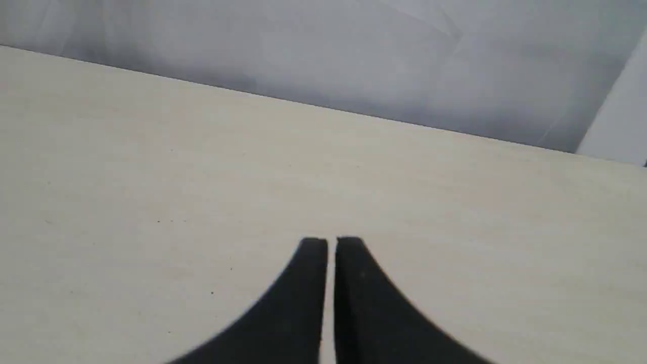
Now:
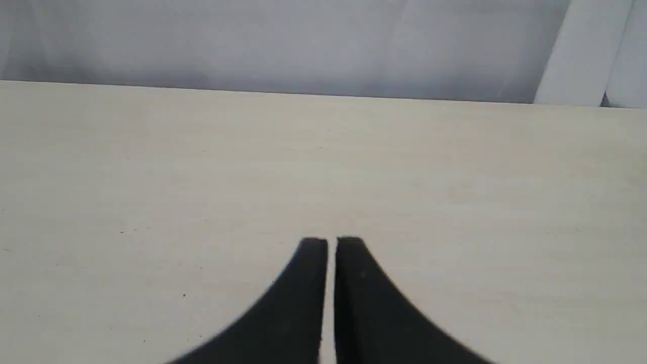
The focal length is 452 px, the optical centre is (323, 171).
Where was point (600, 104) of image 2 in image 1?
[644, 164]
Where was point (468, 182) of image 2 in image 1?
[502, 224]
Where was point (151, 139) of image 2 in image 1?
[196, 134]
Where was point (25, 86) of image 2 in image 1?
[82, 66]
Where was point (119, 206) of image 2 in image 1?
[158, 195]
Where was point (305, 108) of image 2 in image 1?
[346, 126]
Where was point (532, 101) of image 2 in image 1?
[574, 151]
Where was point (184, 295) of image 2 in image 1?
[211, 293]
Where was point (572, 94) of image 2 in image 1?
[617, 150]
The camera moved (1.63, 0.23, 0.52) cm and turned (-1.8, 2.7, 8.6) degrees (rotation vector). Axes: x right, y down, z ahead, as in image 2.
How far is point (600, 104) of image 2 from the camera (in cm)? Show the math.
Match in image 1: (644, 164)
Lens distortion: small
Corrected for the turn = (644, 164) rotated by (1.8, -2.7, -8.6) degrees = (608, 105)
Parallax in x = 608 - 600 = 8 px, too small to triangulate
Depth ~ 67.9 cm
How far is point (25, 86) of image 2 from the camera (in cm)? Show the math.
Match in image 1: (82, 66)
Lens distortion: small
Corrected for the turn = (82, 66) rotated by (1.8, -2.7, -8.6) degrees = (38, 88)
Parallax in x = 38 - 25 = 13 px
Pixels from centre = 38 - 323 = -285 px
Depth = (focal length * move right - pixels from centre * move ahead) / parallax = (452 * 1.63 - (-285) * 0.52) / 13 = (736.76 - (-148.2)) / 13 = 884.96 / 13 = 68.1 cm
